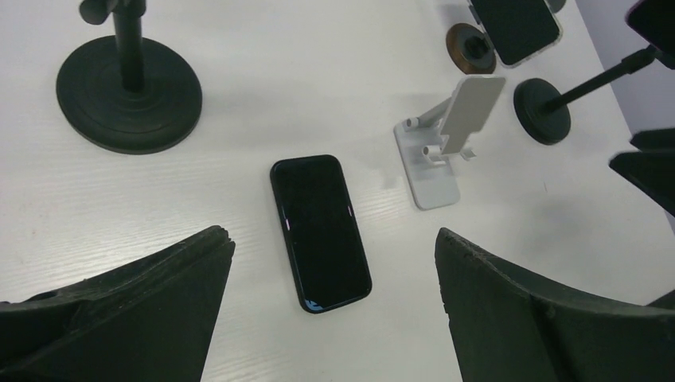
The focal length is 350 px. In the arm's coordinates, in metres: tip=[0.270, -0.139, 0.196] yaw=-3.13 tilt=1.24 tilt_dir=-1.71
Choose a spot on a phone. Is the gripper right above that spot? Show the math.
Phone: at (320, 231)
Spot straight below the gripper: (257, 272)
Offset right in the picture: about 0.055 m
Offset up in the picture: about 0.040 m
Picture right, in the arm's axes = (cos(yaw), sin(yaw)) = (cos(-3.13), sin(-3.13)) = (-1.000, -0.012)
Picture up, in the arm's axes = (-sin(yaw), cos(yaw)) = (0.012, -1.000)
Move = offset right * picture right + offset up * picture up = 0.055 * (-1.000, -0.012) + 0.040 * (0.012, -1.000) = (-0.055, -0.041) m
Goal = tip + move = (0.270, -0.139) + (-0.055, -0.041) = (0.215, -0.180) m
Distance to move = sqrt((-0.055)^2 + (-0.041)^2) = 0.069 m
Lined up (within 0.02 m)? 0.069 >= 0.02, so no
